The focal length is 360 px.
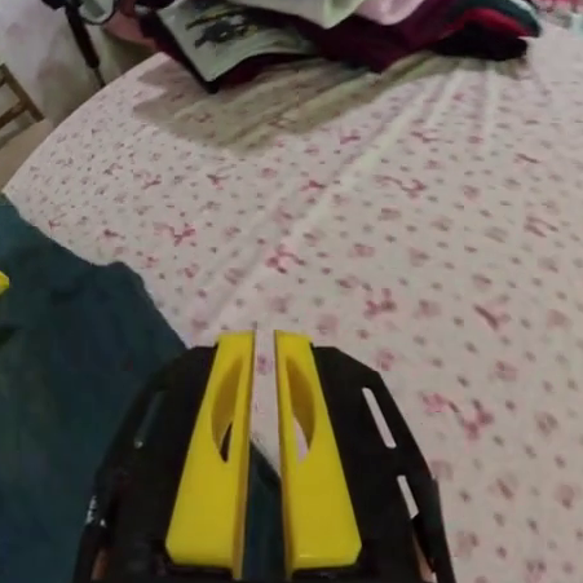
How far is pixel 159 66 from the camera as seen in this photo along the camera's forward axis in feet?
2.01

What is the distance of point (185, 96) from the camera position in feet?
1.69

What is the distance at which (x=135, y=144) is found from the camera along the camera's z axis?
47.1cm

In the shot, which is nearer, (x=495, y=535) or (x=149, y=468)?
(x=149, y=468)

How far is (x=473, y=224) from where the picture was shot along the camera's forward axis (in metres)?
0.30

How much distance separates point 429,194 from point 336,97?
201 millimetres

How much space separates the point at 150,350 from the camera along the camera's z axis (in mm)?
268

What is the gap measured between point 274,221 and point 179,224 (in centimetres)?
10.3

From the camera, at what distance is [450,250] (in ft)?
0.96

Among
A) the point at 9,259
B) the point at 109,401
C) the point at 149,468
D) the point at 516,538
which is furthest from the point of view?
the point at 9,259

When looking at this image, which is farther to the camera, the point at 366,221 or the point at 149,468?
the point at 366,221

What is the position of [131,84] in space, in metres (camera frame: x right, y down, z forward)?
(-0.294, -0.406, 0.599)

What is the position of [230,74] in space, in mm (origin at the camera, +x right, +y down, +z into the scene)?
(-79, -308, 463)

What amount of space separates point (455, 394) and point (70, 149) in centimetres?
64.6

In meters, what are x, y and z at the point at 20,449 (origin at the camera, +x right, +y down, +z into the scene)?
(-0.238, 0.133, 0.241)

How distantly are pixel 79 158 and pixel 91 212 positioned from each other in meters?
0.16

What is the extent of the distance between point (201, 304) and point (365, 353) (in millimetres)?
145

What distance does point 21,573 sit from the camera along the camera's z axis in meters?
0.18

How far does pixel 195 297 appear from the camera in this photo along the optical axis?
31.1 centimetres

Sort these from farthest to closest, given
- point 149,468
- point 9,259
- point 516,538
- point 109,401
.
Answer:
point 9,259, point 109,401, point 516,538, point 149,468

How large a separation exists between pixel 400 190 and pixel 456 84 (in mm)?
229

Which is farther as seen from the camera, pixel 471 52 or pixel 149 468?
pixel 471 52

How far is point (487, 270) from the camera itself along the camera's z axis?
0.28m
